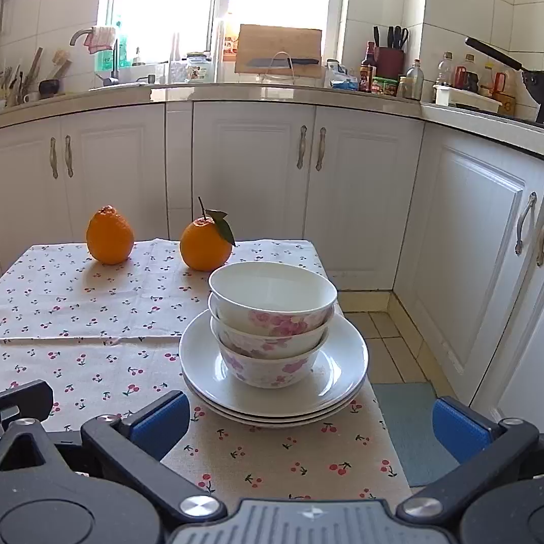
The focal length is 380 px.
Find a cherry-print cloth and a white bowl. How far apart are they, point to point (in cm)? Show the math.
Cherry-print cloth: pixel (72, 321), depth ~ 42.8 cm
White bowl: pixel (255, 372), depth ~ 31.8 cm
Gap across the image ~ 27.1 cm
Depth gap = 42.8 - 31.8 = 11.0 cm
Total distance = sqrt(gap across the image**2 + depth gap**2) = sqrt(27.1**2 + 11.0**2) = 29.2 cm
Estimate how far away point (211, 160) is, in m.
1.114
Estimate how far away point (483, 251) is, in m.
0.892
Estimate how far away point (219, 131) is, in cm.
106.6
